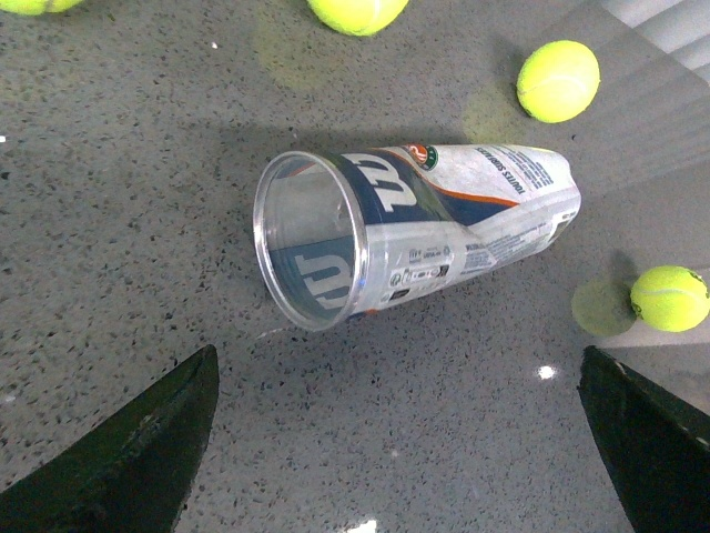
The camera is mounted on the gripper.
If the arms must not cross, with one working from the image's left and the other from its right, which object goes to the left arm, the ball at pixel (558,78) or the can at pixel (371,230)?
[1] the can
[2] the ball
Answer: 1
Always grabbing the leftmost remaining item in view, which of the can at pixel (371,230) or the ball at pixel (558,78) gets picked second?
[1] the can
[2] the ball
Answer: 2
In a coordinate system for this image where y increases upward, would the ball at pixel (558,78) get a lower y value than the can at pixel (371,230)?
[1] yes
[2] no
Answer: 2
